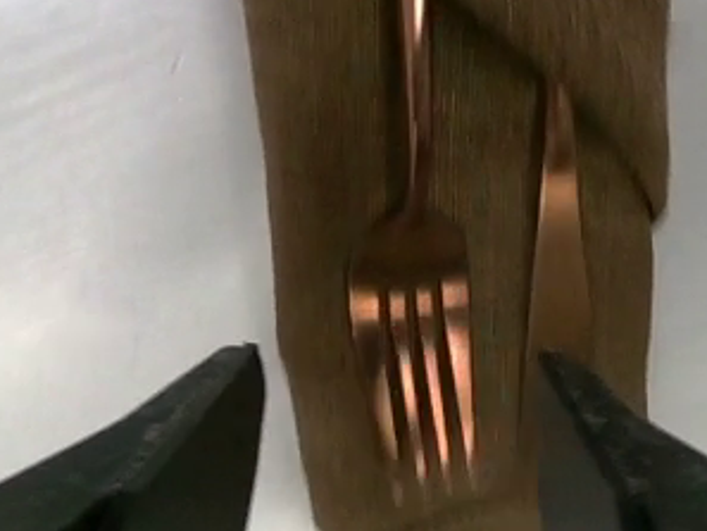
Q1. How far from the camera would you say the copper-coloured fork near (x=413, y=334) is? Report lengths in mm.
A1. 201

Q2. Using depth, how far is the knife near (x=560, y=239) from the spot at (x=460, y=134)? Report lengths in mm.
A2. 34

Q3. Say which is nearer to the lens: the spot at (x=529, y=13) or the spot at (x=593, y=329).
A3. spot at (x=529, y=13)

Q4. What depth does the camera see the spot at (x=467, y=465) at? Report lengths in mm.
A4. 217

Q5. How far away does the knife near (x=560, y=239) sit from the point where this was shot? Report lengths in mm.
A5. 197

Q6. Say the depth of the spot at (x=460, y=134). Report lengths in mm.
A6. 181

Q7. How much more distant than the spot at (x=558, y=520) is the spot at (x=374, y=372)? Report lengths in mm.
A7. 90

